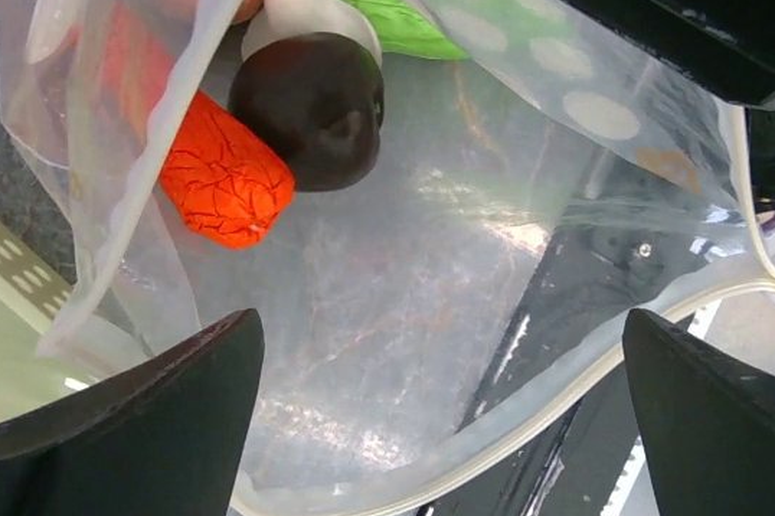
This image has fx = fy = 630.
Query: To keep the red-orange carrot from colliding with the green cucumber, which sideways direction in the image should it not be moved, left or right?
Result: right
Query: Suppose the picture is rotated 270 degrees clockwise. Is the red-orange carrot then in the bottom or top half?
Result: bottom
